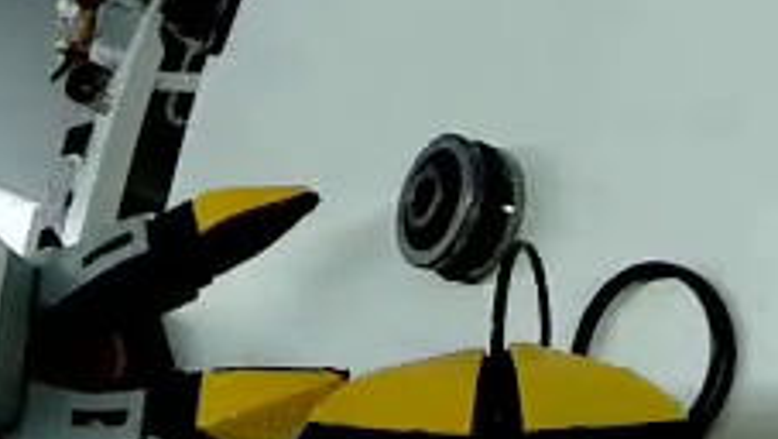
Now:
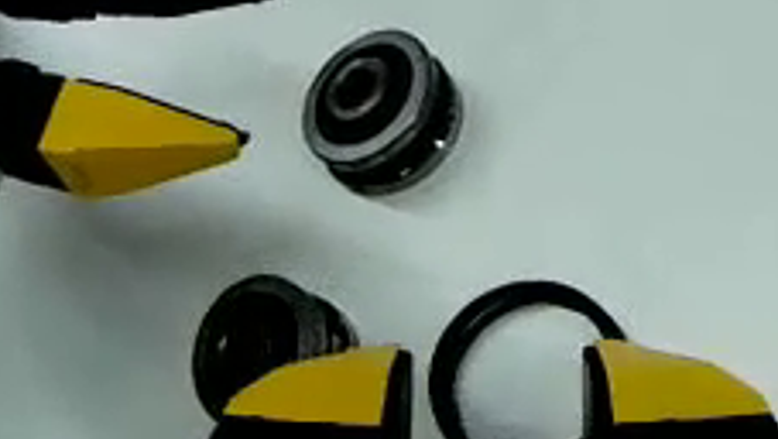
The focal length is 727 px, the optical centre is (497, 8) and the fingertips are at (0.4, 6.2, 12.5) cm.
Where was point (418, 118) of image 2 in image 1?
[476, 194]
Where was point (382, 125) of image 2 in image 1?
[450, 213]
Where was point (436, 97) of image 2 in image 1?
[487, 172]
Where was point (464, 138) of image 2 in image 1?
[531, 194]
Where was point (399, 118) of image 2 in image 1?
[460, 201]
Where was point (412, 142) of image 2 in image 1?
[480, 215]
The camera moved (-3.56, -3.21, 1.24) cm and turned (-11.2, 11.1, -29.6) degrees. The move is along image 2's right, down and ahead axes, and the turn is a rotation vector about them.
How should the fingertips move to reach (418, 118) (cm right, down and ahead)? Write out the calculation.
Match in image 1: (476, 194)
Lens distortion: small
Without the rotation = (476, 194) rotated by (11.2, -11.1, 29.6) degrees = (286, -13)
Disparity in x = 286 − 418 = -132 px
Pixels from centre = 286 − 497 = -211 px
Depth = (focal length × move right − pixels from centre × move ahead) ÷ disparity = (727 × (-3.56) − (-211) × 1.24) ÷ (-132) = (-2588.12 − (-261.64)) ÷ (-132) = -2326.48 ÷ (-132) = 17.6 cm
Right of the camera = (x − centre x) × depth ÷ focal length = (418 − 497) × 17.6 ÷ 727 = -1.9 cm
Down from the camera = (y − centre y) × depth ÷ focal length = (118 − 8) × 17.6 ÷ 727 = 2.7 cm
Offset = (right, down, depth) − fingertips = (-1.9, 2.7, 17.6) − (0.4, 6.2, 12.5) = (-2.3, -3.5, 5.1) cm
Between the fingers? no
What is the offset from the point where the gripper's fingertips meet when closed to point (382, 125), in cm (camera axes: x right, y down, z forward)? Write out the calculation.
Match in image 1: (450, 213)
Lens distortion: small
Without the rotation = (450, 213) rotated by (11.2, -11.1, 29.6) degrees = (253, -9)
Disparity in y = -9 − 125 = -134 px
Pixels from centre = -9 − 8 = -17 px
Depth = (focal length × move down − pixels from centre × move ahead) ÷ disparity = (727 × (-3.21) − (-17) × 1.24) ÷ (-134) = (-2333.67 − (-21.08)) ÷ (-134) = -2312.59 ÷ (-134) = 17.3 cm
Right of the camera = (x − centre x) × depth ÷ focal length = (382 − 497) × 17.3 ÷ 727 = -2.7 cm
Down from the camera = (y − centre y) × depth ÷ focal length = (125 − 8) × 17.3 ÷ 727 = 2.8 cm
Offset = (right, down, depth) − fingertips = (-2.7, 2.8, 17.3) − (0.4, 6.2, 12.5) = (-3.1, -3.4, 4.8) cm
Between the fingers? no
